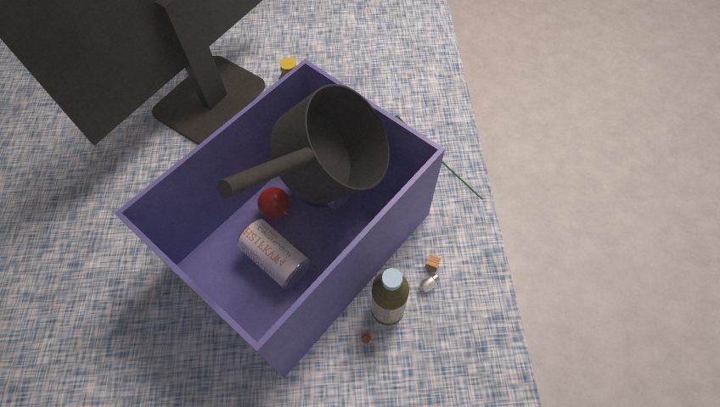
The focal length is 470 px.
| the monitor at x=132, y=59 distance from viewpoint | 83.4 cm |
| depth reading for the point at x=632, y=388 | 148.4 cm |
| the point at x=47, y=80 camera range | 72.2 cm |
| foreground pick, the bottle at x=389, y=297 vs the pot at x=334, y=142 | The bottle |
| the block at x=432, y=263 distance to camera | 84.9 cm |
